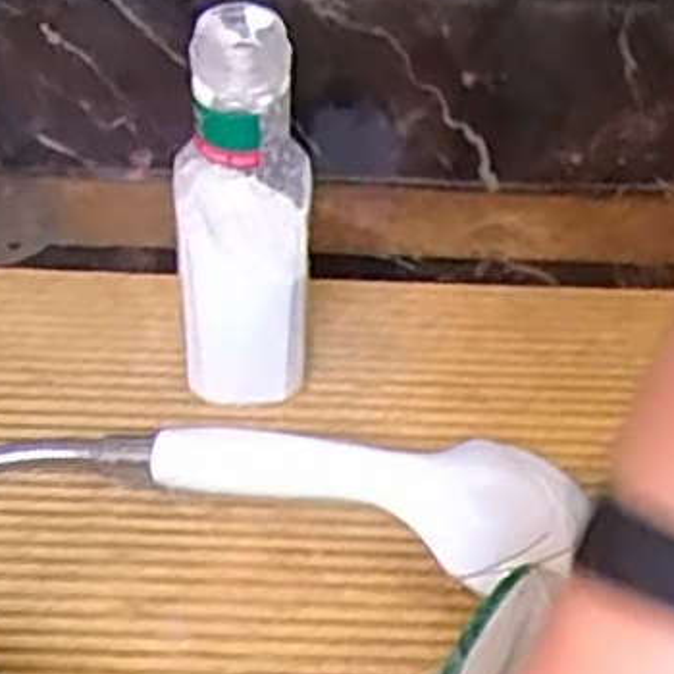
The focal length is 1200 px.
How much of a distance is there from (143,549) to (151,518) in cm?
1.6

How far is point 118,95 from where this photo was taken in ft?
2.27

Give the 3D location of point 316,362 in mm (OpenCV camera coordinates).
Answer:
(-11, 13, 621)

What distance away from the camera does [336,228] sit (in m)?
0.71

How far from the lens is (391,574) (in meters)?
0.54

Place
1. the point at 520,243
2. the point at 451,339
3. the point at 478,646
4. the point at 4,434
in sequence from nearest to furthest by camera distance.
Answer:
the point at 478,646, the point at 4,434, the point at 451,339, the point at 520,243

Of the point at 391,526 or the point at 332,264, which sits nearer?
the point at 391,526

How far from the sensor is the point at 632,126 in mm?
697

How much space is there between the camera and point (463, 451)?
561 mm

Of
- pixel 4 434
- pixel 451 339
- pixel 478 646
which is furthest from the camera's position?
pixel 451 339

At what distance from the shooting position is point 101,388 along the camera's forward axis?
60.2cm

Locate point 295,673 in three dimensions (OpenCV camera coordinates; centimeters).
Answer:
(-1.7, 14.0, 50.2)

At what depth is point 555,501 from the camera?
54.8 cm

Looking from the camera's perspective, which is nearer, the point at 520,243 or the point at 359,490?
the point at 359,490

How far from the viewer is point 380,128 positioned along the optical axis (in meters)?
0.72

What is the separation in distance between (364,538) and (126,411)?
13.7 cm

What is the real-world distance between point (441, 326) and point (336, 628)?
0.19 m

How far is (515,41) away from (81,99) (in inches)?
9.83

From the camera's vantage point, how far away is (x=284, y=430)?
57.9 cm

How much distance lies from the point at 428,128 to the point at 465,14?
8.2 cm

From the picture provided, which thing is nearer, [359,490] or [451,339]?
[359,490]

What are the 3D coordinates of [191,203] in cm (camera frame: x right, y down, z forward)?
(-6.3, -5.8, 51.4)

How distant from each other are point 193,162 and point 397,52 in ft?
0.66
